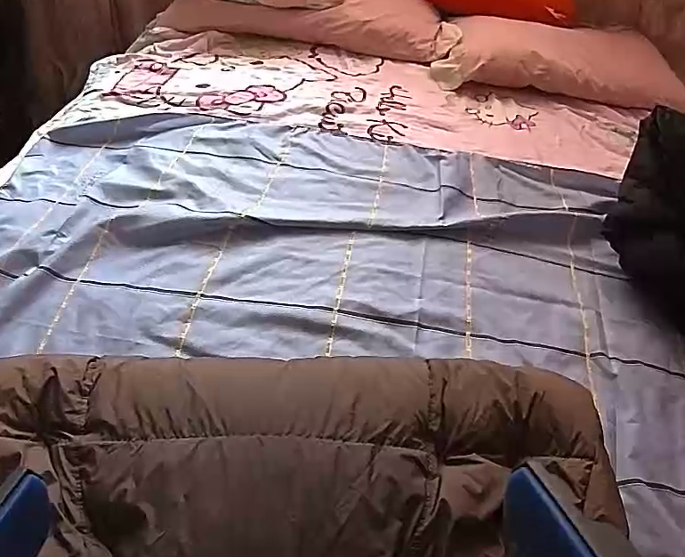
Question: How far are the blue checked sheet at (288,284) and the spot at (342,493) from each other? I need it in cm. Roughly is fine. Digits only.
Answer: 33

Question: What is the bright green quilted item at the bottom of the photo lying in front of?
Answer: The quilted item at the bottom is brown, not green, and it lies in front of the blue fabric.

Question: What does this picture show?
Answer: It shows a bed with pillows and patterned bedding, a brown quilted item in front between two blue gripper tips, and something black at the right side.

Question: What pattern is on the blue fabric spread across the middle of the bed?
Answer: Crossing dark and yellowish lines

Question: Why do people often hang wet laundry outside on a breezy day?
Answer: Moving air carries moisture away, so the laundry dries faster.

